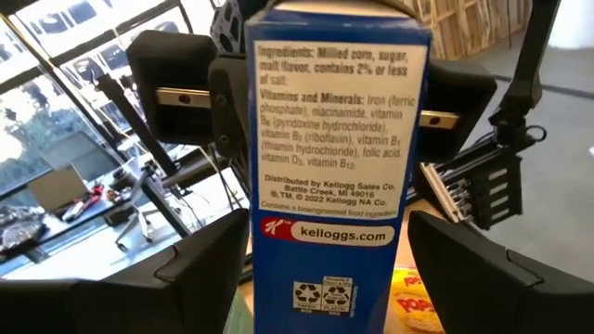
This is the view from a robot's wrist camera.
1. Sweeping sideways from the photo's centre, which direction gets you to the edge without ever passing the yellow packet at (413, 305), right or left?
left
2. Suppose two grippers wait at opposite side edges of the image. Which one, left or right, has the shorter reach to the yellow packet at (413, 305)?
right
